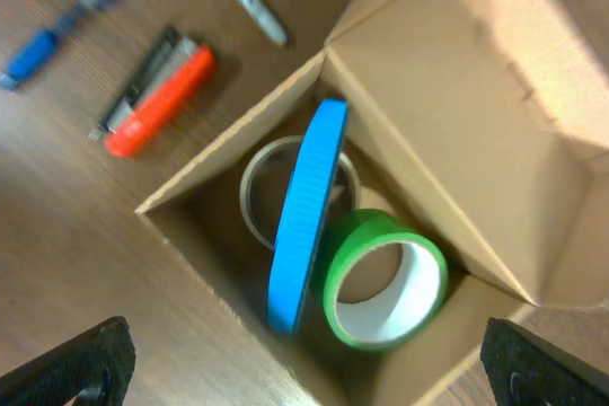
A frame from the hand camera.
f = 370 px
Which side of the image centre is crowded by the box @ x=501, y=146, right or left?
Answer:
right
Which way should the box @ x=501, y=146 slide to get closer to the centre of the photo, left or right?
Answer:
left
